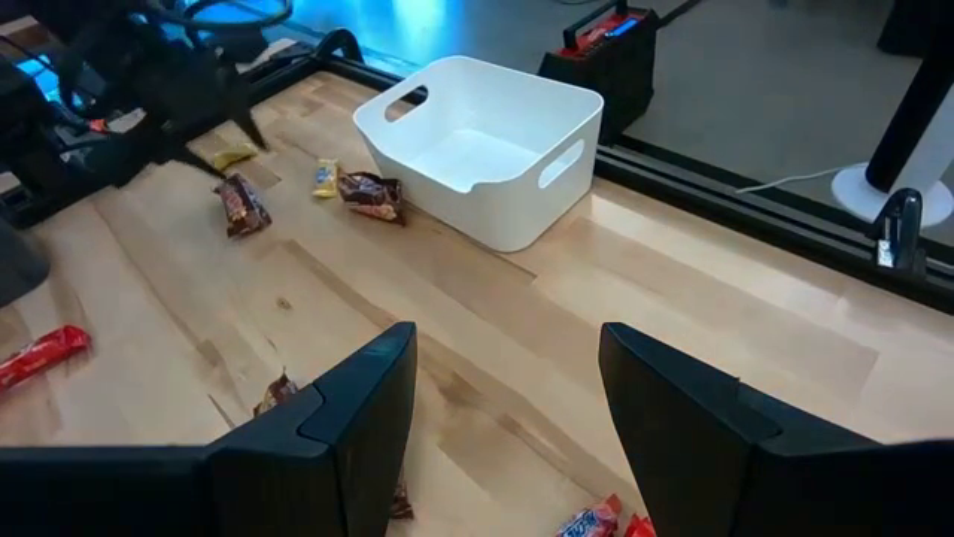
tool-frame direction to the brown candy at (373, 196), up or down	down
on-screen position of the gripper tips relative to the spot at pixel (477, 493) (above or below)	above
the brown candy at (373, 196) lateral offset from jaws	left by 4.1 inches
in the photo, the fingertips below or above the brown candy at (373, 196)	below
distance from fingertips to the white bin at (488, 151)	16.1 inches
